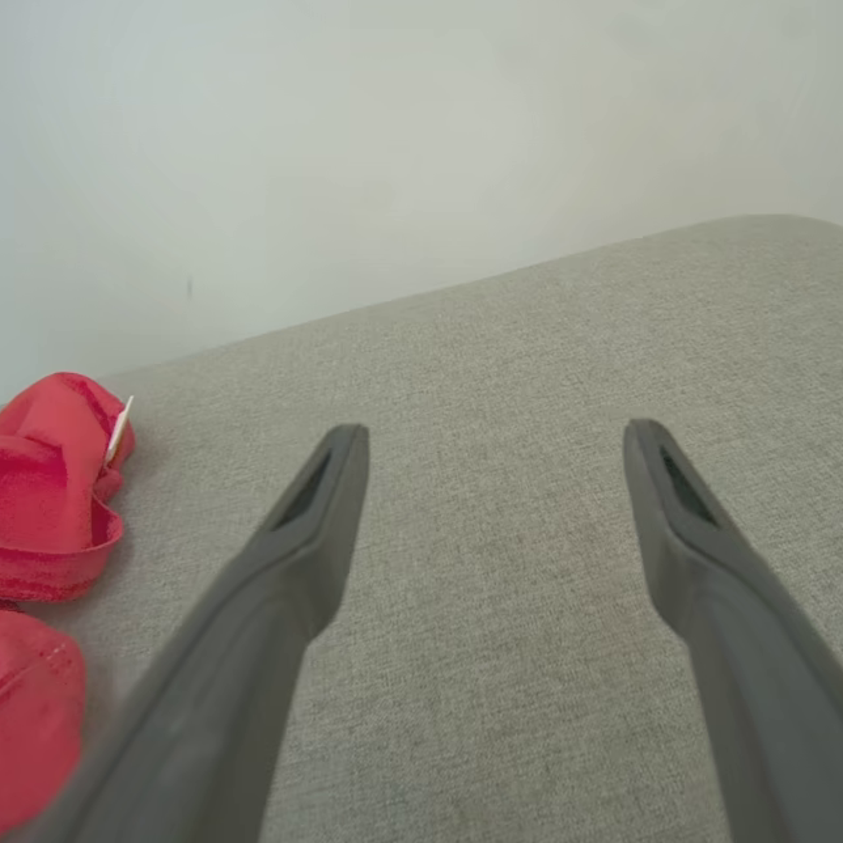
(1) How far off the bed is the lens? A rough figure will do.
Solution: 7 inches
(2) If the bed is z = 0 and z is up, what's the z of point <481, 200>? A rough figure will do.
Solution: 0 inches
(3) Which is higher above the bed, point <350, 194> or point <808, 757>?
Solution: point <808, 757>
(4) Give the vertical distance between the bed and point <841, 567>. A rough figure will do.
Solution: 0 inches
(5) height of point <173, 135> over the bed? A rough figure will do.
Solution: 4 inches
